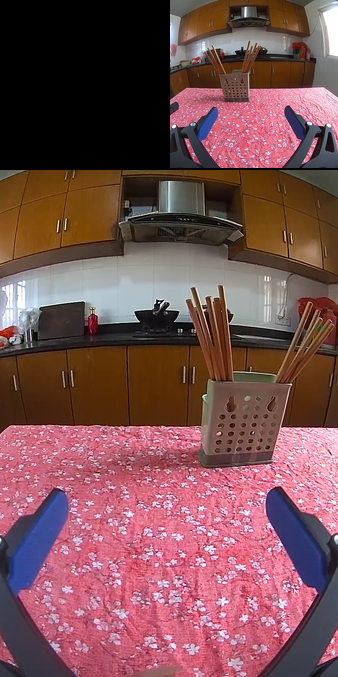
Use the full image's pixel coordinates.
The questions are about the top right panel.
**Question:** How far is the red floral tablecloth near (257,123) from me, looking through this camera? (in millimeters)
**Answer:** 255

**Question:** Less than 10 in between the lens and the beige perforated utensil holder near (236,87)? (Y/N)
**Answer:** N

